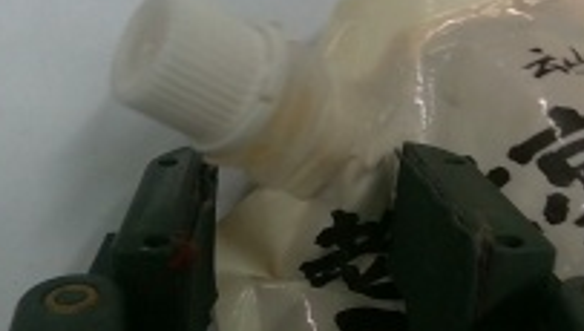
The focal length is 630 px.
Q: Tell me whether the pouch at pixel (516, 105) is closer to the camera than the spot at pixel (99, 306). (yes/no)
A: no
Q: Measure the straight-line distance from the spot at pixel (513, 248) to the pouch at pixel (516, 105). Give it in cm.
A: 3.8 cm
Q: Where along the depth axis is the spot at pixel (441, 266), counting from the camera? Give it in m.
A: 0.074 m
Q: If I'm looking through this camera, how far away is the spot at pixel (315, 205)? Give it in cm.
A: 9.5 cm
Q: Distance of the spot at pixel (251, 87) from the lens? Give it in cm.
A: 9.9 cm
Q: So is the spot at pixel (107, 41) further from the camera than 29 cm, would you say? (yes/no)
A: no
